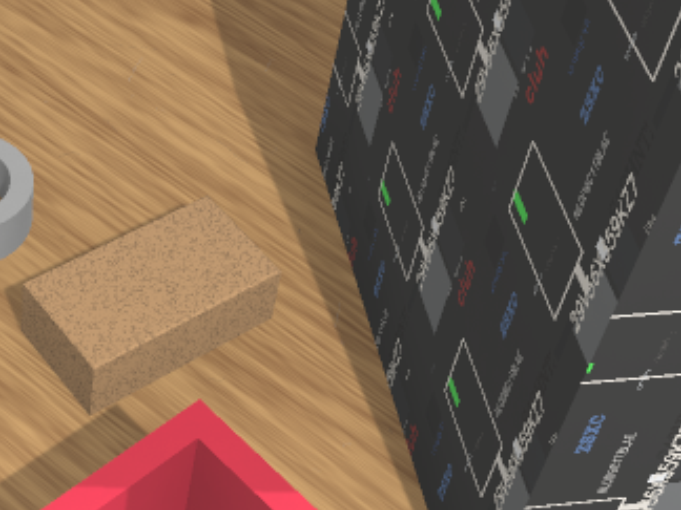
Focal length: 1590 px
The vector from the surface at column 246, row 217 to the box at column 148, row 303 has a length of 0.08 m.
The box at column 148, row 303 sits 0.51 m from the camera.
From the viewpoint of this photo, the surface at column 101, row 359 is 0.49 m away.
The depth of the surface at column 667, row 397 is 0.40 m.
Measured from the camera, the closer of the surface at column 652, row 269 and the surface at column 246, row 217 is the surface at column 652, row 269.
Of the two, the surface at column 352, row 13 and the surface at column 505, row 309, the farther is the surface at column 352, row 13.
